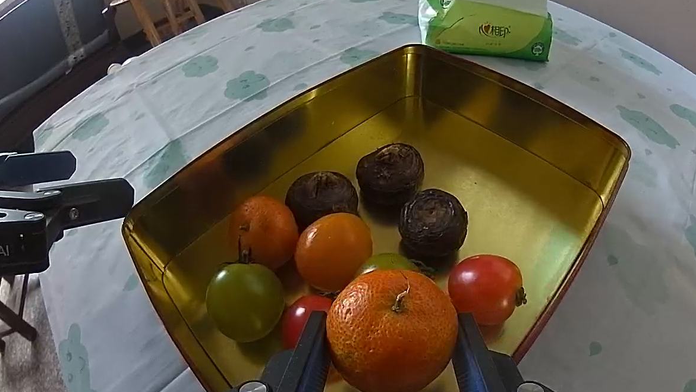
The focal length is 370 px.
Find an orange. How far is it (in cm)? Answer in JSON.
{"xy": [393, 323], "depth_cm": 9.8}
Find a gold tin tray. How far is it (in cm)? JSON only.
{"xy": [535, 173], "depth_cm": 23.1}
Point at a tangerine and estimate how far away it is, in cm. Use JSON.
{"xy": [264, 232], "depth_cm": 16.7}
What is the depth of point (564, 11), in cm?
46.6
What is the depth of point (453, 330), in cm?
10.4
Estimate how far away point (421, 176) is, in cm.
20.7
